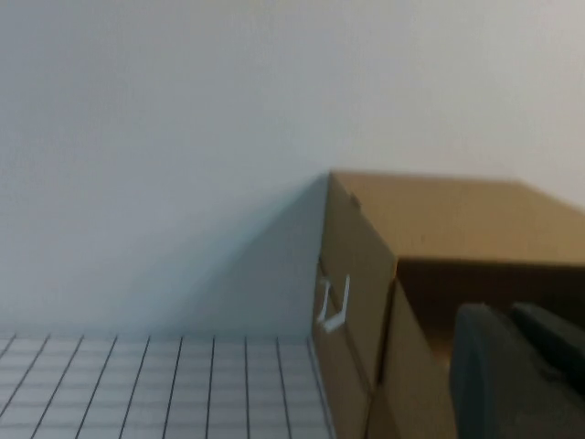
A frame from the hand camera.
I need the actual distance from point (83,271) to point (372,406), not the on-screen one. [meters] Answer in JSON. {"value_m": 0.46}
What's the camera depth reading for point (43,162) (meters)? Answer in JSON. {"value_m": 0.72}
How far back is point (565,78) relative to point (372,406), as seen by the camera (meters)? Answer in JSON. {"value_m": 0.21}
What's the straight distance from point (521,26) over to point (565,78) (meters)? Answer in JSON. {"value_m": 0.10}
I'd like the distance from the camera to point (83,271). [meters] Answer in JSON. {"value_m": 0.78}
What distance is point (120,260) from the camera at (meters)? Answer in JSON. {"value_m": 0.78}
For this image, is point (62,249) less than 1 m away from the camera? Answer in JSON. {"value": true}
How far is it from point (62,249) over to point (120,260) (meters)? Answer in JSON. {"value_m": 0.08}
